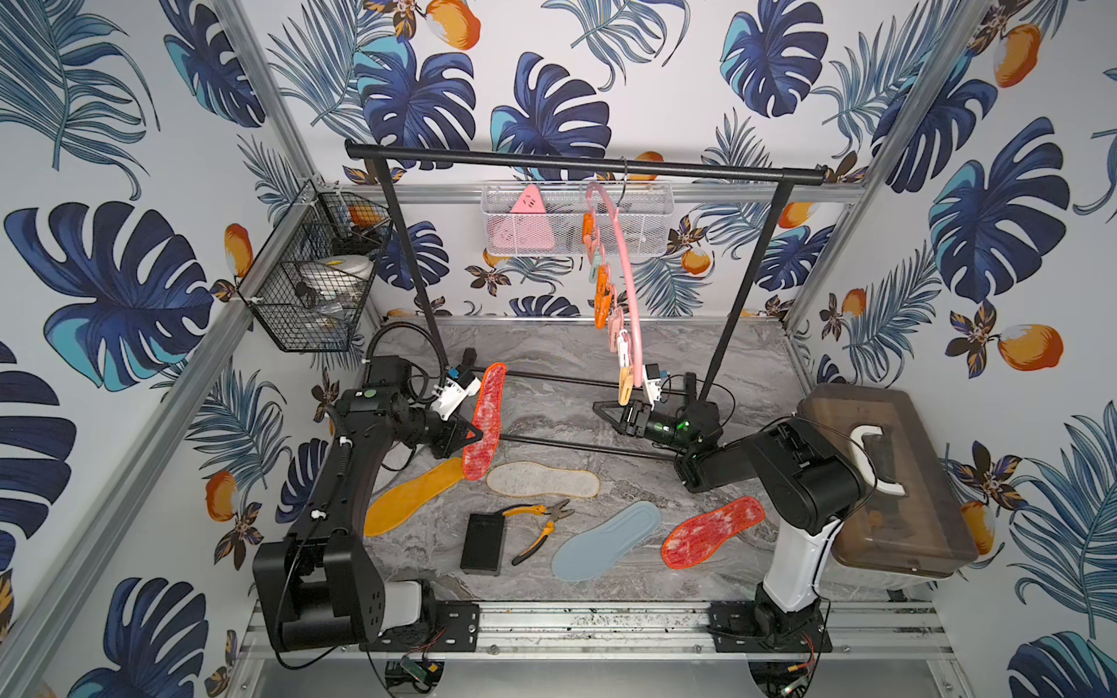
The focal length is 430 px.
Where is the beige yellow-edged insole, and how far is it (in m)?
(514, 479), 0.930 m
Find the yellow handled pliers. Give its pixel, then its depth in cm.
(557, 510), 88.4 cm
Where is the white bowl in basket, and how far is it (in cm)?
(340, 277), 81.3 cm
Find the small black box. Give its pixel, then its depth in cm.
(481, 554), 80.8 cm
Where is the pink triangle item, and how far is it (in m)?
(523, 228), 0.897 m
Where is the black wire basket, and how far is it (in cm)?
(305, 284), 85.7 cm
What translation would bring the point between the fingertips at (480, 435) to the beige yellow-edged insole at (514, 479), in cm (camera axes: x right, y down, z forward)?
5.0, 11.4, 12.6
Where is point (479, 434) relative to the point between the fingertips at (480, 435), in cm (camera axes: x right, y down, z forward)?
-0.1, -0.2, -0.8
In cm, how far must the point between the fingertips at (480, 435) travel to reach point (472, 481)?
17.9
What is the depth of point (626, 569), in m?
0.826
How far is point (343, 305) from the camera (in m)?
0.865
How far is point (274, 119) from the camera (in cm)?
81.6
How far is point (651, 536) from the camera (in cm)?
86.2
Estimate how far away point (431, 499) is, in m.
0.910
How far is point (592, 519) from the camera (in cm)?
88.7
